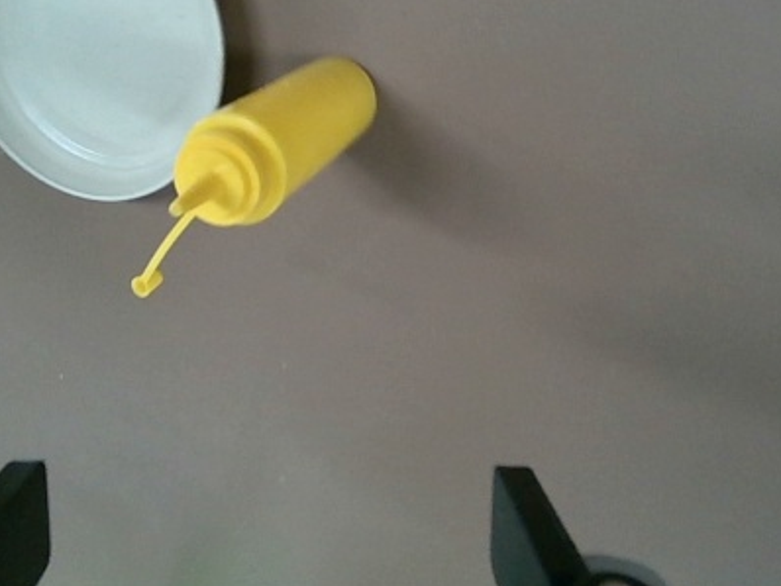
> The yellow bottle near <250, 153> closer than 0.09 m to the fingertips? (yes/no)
no
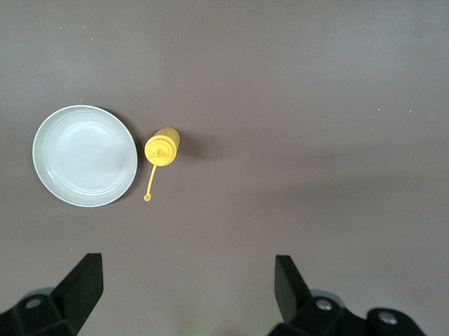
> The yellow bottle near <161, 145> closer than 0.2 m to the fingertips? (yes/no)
no
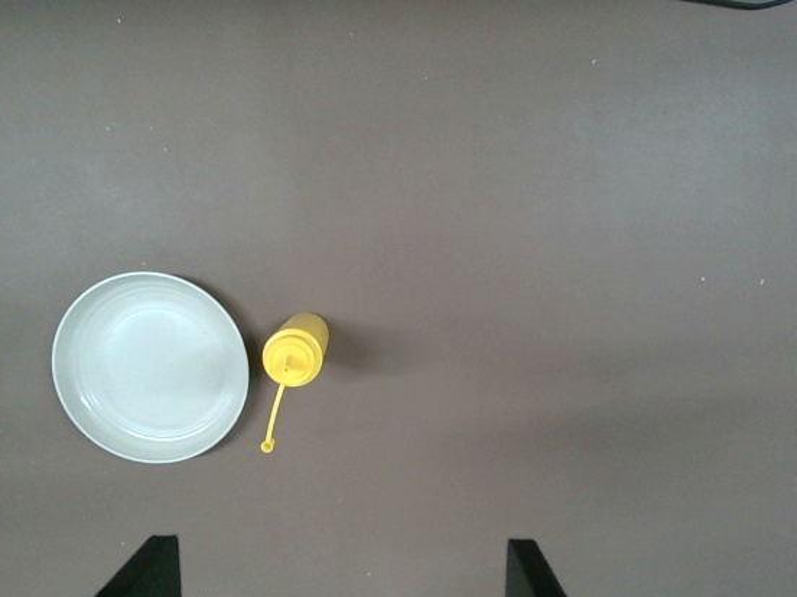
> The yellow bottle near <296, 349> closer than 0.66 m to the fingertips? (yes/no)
yes
